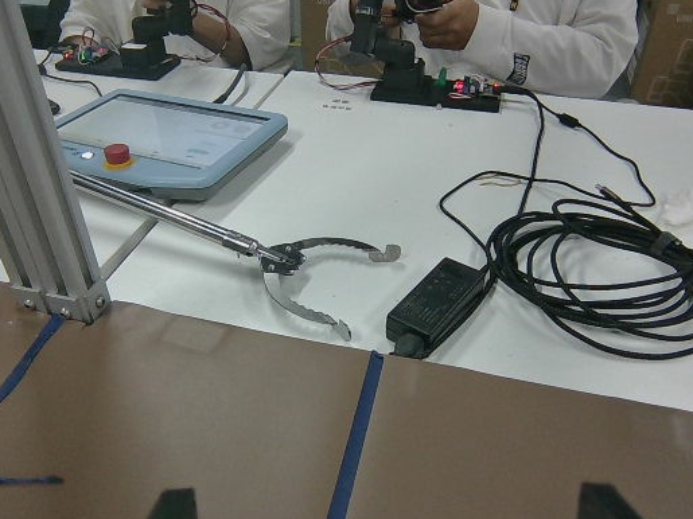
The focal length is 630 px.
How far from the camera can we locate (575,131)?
906 millimetres

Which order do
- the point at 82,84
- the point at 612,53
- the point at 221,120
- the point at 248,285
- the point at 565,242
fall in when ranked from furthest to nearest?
1. the point at 612,53
2. the point at 82,84
3. the point at 221,120
4. the point at 565,242
5. the point at 248,285

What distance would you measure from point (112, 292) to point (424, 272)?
31.6cm

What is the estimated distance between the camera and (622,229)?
68.8 centimetres

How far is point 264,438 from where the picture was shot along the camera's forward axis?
1.284 ft

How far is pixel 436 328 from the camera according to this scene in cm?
54.1

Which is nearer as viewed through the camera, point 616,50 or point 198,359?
point 198,359

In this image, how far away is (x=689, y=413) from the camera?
407mm

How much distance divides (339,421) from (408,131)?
59.0 cm

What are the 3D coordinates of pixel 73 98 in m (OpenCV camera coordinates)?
(-0.430, -0.253, 0.987)

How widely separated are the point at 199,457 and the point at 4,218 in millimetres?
210

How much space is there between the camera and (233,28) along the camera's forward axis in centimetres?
121.6

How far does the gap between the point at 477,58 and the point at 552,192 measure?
479 mm

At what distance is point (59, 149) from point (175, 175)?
0.333 m

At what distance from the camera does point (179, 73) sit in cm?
107.5

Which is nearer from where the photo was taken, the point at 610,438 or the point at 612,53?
the point at 610,438

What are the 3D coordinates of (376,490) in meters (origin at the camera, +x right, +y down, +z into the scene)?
(0.017, 0.135, 0.364)

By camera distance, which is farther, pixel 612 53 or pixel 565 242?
pixel 612 53

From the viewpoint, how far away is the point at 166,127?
0.843 m

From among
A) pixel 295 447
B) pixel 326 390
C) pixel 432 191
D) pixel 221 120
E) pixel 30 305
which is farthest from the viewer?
pixel 221 120

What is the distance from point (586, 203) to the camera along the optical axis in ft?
2.396

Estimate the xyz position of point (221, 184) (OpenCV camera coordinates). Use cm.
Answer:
(-15.0, -8.9, 74.9)

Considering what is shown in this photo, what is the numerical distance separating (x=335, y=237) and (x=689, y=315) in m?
0.355
